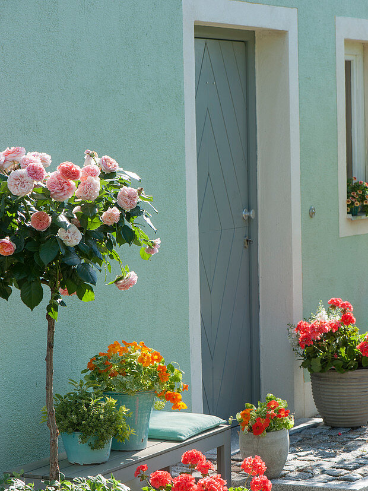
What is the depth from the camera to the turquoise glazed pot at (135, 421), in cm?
752.9
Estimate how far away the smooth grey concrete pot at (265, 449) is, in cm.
863.1
